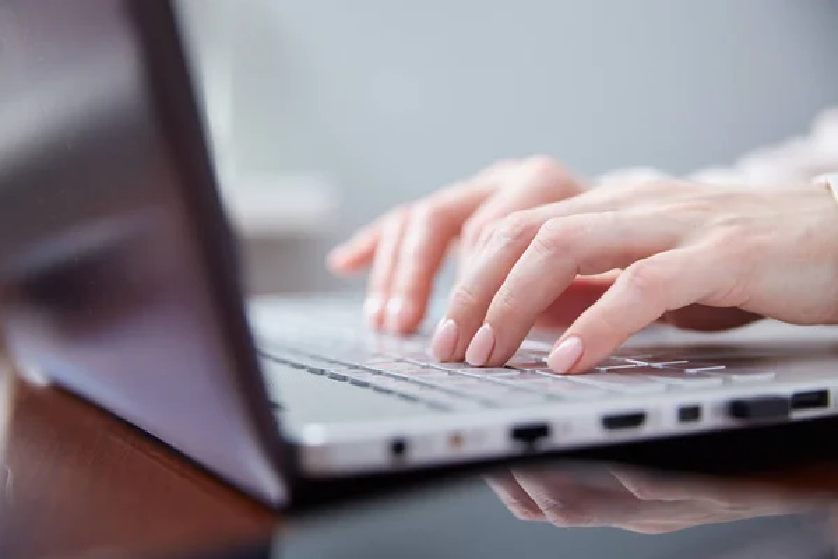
Tell me how far into the scene the laptop keyboard sits, measured from the camera. In inches, please. 16.7 inches.
